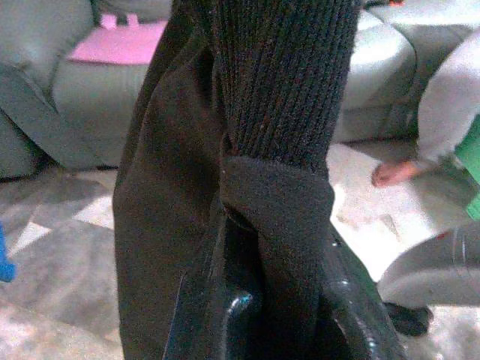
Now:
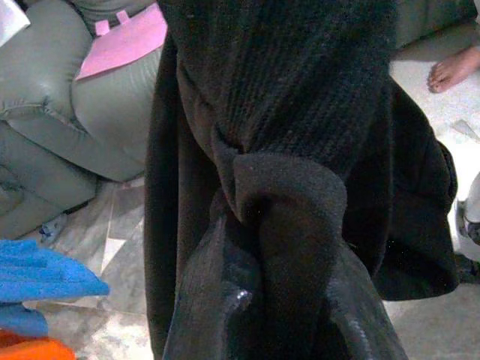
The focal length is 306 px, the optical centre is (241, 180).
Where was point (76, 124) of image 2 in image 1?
[48, 98]
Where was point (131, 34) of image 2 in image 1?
[135, 40]
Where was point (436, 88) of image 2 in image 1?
[377, 183]
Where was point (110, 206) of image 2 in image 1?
[46, 190]
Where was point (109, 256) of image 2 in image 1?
[25, 241]
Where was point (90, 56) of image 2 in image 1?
[86, 42]
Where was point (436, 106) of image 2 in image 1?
[373, 197]
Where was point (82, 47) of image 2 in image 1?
[81, 30]
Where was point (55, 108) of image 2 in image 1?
[33, 76]
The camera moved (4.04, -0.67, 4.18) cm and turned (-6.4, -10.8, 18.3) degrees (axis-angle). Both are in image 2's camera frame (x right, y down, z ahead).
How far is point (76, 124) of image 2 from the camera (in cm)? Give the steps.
In image 1: (48, 98)
Lens distortion: small
Corrected for the turn = (48, 98) rotated by (6.4, 10.8, -18.3) degrees = (97, 123)
Shift in x = 97 - 76 = 21 px
Pixels from centre = 97 - 241 = -144 px
Depth = (focal length × move right - pixels from centre × move ahead) / shift = (306 × 4.04 - (-144) × 4.18) / 21 = (1236.24 - (-601.92)) / 21 = 1838.16 / 21 = 87.5 cm
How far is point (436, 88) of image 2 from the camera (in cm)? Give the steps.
In image 1: (377, 183)
Lens distortion: small
Corrected for the turn = (377, 183) rotated by (6.4, 10.8, -18.3) degrees = (442, 89)
Shift in x = 442 - 436 = 6 px, too small to triangulate
Estimated depth ≈ 90.4 cm
